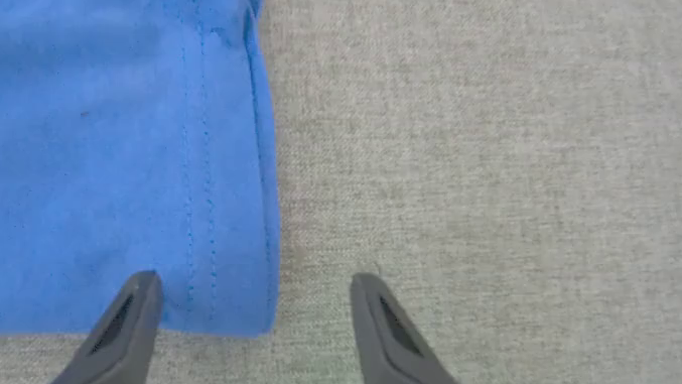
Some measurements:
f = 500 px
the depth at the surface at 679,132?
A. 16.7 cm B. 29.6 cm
A
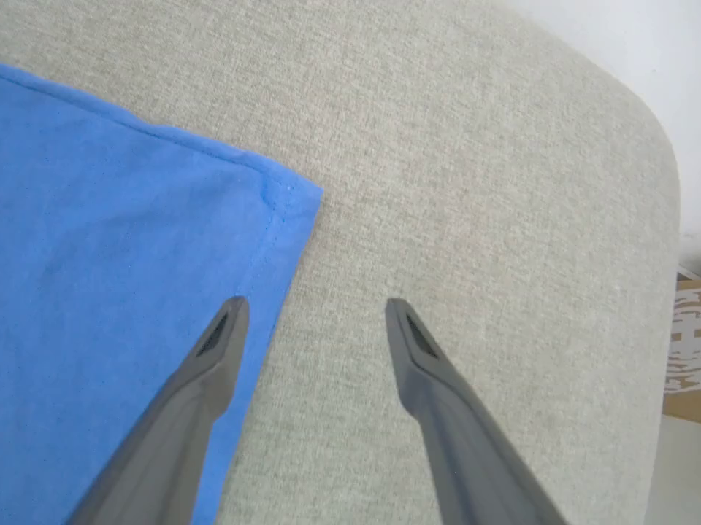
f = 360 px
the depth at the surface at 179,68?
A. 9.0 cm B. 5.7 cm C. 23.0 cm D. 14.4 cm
D
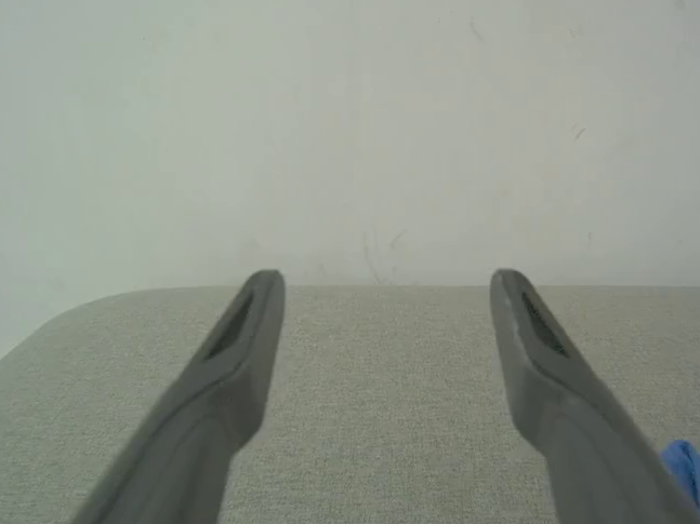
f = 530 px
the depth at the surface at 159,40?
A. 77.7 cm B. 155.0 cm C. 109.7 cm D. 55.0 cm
D
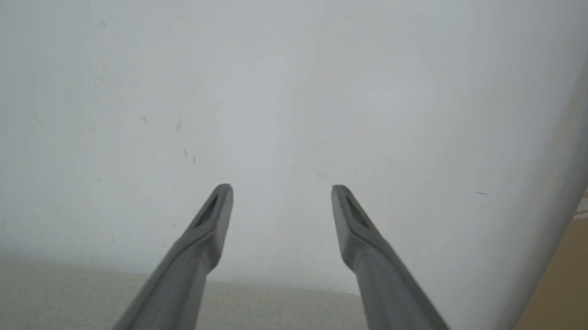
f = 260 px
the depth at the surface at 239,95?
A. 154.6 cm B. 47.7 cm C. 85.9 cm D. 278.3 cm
B
